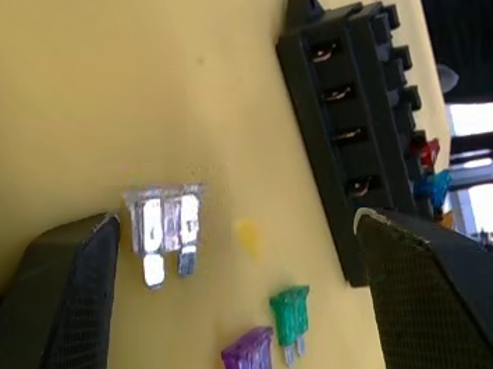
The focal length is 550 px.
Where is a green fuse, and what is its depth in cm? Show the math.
Location: (290, 304)
Endpoints: (289, 288), (289, 365)
Size in the image = 365 - 288 = 77 px
Physical size: about 2.1 cm
Distance = focal length * physical size / size in the image = 550 * 2.1 / 77 = 15.0 cm
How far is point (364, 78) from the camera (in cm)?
17.5
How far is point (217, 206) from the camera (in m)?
0.13
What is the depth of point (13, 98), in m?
0.09
